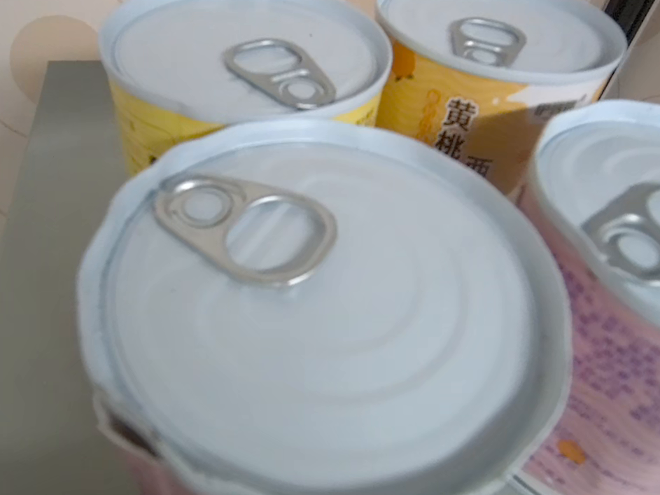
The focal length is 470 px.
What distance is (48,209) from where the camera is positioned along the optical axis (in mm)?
159

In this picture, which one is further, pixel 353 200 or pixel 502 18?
pixel 502 18

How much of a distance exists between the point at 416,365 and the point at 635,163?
0.074 metres

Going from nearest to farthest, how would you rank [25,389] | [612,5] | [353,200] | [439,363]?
[439,363], [353,200], [25,389], [612,5]

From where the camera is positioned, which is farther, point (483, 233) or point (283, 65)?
point (283, 65)

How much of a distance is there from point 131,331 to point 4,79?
0.288m

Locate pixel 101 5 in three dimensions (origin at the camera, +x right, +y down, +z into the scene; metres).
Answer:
(-0.138, -0.135, 0.279)

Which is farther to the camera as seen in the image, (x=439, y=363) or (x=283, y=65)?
(x=283, y=65)

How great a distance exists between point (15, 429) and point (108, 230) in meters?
0.069

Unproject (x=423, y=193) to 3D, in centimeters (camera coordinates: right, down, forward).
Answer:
(1.7, -0.9, 9.0)

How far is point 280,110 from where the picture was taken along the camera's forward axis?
0.108 meters

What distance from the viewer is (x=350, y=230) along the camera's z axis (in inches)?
3.26

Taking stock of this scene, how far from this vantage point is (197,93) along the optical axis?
108 millimetres

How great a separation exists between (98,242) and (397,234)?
50 millimetres

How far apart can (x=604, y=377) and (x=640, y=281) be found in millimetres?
18

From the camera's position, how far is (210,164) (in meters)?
0.090

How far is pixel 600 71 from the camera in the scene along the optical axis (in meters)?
0.134

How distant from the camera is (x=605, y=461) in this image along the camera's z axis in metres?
0.097

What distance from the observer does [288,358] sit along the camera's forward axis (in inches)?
2.56

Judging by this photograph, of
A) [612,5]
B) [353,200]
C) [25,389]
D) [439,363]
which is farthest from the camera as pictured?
[612,5]

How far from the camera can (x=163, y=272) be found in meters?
0.072

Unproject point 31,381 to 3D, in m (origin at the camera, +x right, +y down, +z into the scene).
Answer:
(-0.079, 0.033, 0.117)

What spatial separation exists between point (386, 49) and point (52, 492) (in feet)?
0.432
